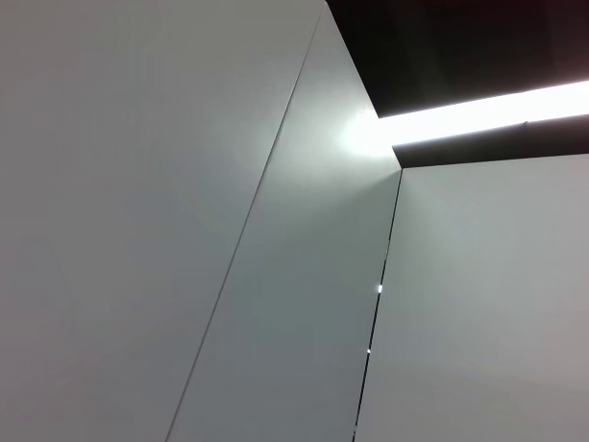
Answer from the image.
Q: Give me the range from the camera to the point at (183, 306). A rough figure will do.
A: 0.56 meters.
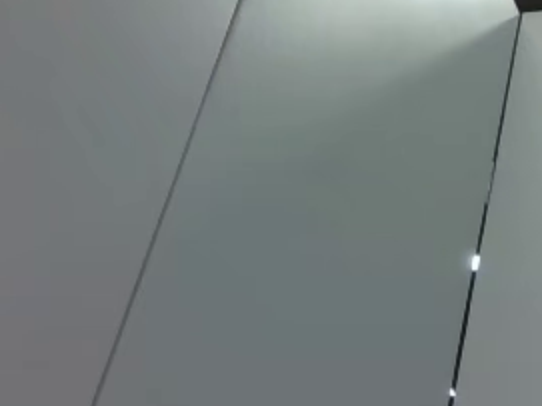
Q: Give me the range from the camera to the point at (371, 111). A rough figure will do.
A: 0.88 meters.
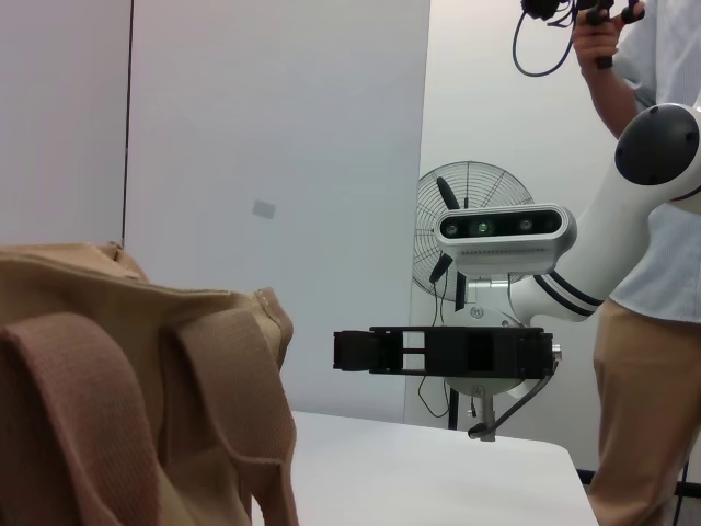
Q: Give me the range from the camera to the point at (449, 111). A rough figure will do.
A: 2.28 meters.
